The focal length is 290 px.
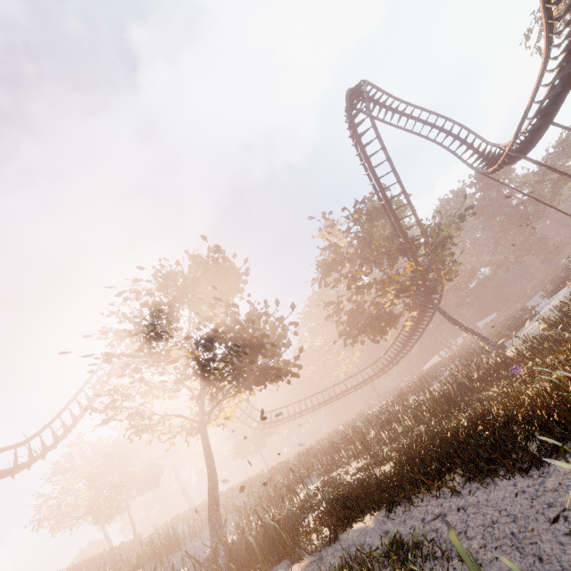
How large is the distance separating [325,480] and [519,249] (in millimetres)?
91288

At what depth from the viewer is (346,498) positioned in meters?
9.12

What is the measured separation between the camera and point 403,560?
15.3 ft

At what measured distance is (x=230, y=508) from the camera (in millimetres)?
22797

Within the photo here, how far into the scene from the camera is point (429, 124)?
28.8 meters

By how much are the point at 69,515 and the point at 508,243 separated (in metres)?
110

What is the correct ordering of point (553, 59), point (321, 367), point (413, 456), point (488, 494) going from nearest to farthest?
point (488, 494) → point (413, 456) → point (553, 59) → point (321, 367)

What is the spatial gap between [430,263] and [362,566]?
22.2 meters

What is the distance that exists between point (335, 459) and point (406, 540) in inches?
614

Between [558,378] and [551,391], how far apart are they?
657 mm

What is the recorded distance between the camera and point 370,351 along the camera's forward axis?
6775 centimetres

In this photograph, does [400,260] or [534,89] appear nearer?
[534,89]

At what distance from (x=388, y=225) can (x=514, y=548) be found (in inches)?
1110

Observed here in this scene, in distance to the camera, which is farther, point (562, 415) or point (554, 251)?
point (554, 251)

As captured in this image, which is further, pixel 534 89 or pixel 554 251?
pixel 554 251

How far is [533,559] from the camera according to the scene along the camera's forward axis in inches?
128

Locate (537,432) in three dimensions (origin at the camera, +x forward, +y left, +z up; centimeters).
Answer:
(577, -509, -296)

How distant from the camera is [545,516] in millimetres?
3758

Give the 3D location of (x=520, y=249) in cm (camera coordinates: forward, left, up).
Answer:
(7938, -6536, 1005)

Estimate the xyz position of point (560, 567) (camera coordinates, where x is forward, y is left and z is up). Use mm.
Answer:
(2941, -2836, -2909)

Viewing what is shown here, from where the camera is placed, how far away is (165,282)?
16234mm

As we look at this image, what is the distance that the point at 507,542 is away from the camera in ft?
12.3

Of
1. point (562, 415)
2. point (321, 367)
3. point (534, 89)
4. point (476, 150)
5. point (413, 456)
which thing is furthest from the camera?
point (321, 367)
